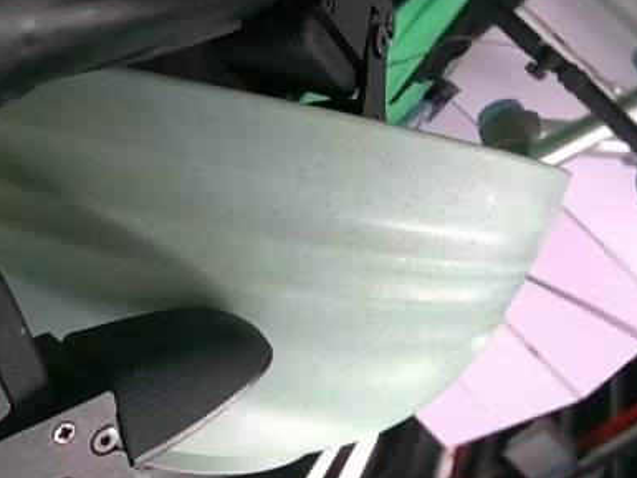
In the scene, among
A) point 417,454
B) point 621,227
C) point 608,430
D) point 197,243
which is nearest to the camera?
point 197,243

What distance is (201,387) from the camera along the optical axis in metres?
0.092

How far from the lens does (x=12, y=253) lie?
0.113 m

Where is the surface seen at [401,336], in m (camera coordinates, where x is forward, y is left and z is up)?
(0.121, -0.015, -0.018)

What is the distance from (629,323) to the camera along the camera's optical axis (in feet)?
6.624

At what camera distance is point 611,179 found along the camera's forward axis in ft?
6.186

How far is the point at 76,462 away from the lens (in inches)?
3.09

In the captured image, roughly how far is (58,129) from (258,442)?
6.9cm

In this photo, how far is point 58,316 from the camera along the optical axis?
0.114 meters

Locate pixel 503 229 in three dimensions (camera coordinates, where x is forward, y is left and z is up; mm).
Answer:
(120, -34, 2)

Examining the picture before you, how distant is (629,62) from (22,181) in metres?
1.623

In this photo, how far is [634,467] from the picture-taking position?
4353 mm

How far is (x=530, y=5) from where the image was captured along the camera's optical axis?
156.4 centimetres

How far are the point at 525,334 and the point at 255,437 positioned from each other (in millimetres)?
2198

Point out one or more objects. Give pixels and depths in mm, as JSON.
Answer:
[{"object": "bowl", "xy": [303, 262], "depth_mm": 107}]

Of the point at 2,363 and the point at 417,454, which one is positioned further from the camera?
the point at 417,454

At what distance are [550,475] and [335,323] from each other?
5.160 meters

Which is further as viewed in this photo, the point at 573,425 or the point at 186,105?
the point at 573,425
